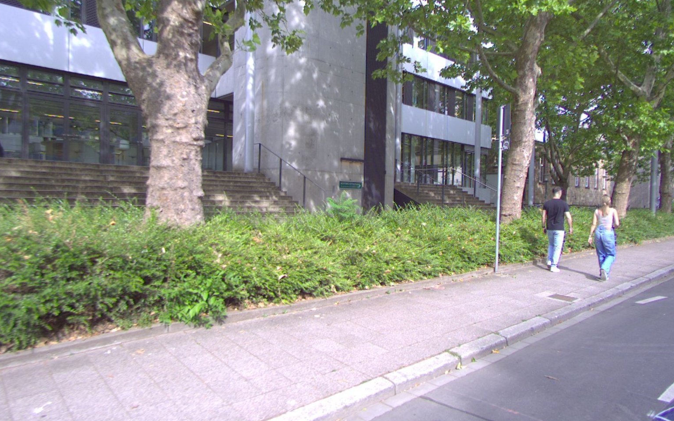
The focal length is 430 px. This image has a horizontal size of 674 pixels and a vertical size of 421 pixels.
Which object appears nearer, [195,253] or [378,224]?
[195,253]

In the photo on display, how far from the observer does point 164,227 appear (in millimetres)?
4859

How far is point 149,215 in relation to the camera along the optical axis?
500 centimetres

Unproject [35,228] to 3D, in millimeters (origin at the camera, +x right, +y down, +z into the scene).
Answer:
(-2777, 164, 3898)

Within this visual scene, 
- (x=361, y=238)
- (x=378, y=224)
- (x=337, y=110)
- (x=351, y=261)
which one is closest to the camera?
(x=351, y=261)

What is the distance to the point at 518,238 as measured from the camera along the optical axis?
10137 mm

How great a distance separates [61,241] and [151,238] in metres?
0.81

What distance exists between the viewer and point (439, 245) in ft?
27.1

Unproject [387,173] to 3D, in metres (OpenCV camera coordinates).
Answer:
(2.16, -1.54, 18.76)

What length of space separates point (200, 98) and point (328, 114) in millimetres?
11463

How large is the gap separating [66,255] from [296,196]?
12.1 m

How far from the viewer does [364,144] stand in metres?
17.7

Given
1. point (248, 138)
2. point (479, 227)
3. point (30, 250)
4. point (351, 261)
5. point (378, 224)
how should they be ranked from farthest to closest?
point (248, 138), point (479, 227), point (378, 224), point (351, 261), point (30, 250)

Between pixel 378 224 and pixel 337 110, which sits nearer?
pixel 378 224

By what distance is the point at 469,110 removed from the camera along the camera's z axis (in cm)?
3242

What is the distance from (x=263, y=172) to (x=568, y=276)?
33.2ft

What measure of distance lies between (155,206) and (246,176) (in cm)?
964

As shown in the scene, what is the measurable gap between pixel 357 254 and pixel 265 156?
9.78 metres

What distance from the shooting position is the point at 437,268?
7.61 metres

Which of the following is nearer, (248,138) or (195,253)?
(195,253)

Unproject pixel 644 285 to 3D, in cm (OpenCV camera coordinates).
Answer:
(590, 139, 861)

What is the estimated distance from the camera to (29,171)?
33.1 feet

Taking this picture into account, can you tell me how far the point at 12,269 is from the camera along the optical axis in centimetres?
363
